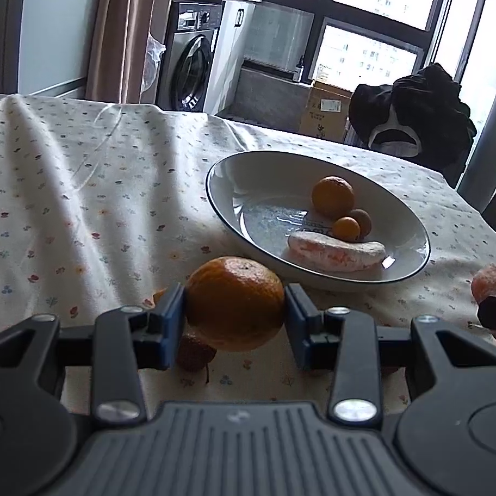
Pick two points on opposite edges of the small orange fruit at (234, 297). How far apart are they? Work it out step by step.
Physical size ~ 3.3 cm
Edges: (234, 256), (234, 351)
Apparent size = 351 - 256 = 95 px
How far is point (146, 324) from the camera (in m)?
0.104
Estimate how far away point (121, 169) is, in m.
0.409
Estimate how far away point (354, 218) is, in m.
0.376
